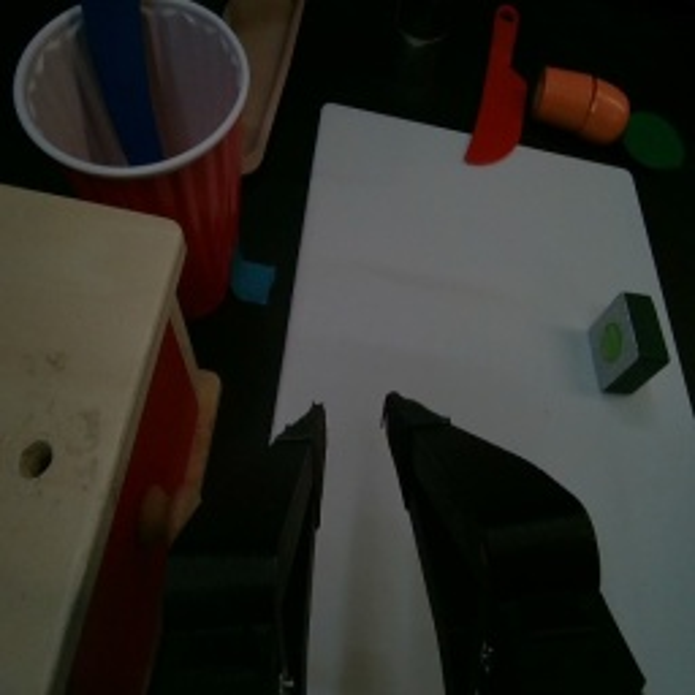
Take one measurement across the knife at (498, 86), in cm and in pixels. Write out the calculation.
Real size: about 3.8 cm
Edge pixels: (483, 83), (526, 92)
Size in the image = sqrt((526 - 483)^2 + (92 - 83)^2) = 44 px
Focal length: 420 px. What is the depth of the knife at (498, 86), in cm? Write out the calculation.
Depth = focal length * real size / size in the image = 420 * 3.8 / 44 = 36.3 cm
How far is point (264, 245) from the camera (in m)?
0.278
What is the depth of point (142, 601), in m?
0.172
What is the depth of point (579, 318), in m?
0.279
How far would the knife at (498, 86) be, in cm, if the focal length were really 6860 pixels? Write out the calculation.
Depth = focal length * real size / size in the image = 6860 * 3.8 / 44 = 592.5 cm
